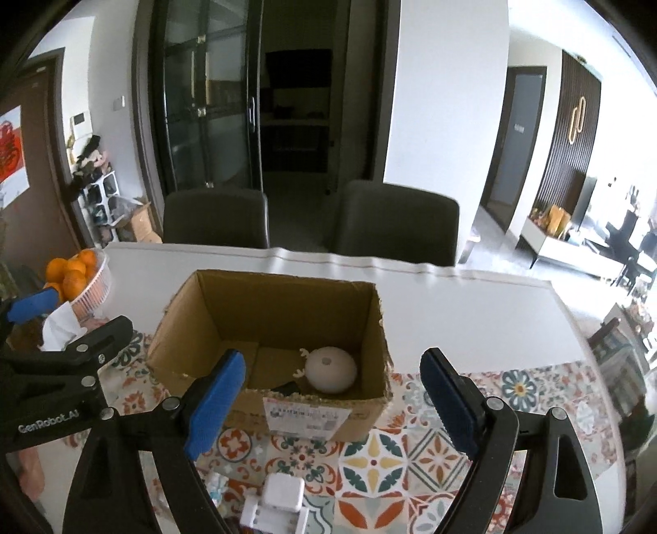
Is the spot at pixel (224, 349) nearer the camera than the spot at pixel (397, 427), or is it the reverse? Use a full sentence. Comparing how far the spot at pixel (224, 349) and the spot at pixel (397, 427) are from the camera, the nearer is the spot at pixel (397, 427).
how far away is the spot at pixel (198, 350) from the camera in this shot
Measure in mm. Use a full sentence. In camera coordinates, the spot at pixel (198, 350) has a depth of 308 mm.
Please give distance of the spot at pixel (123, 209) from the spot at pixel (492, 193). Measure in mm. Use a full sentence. The segment joining the spot at pixel (123, 209) and the spot at pixel (492, 193) has a length of 4261 mm.
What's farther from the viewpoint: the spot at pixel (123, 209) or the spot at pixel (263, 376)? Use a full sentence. Given the spot at pixel (123, 209) and the spot at pixel (263, 376), the farther one from the lens is the spot at pixel (123, 209).
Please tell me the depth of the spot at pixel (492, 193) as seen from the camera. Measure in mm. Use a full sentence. The depth at the spot at pixel (492, 193) is 3007 mm.
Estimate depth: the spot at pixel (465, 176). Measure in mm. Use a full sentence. The spot at pixel (465, 176) lies at roughly 1191 mm from the camera.
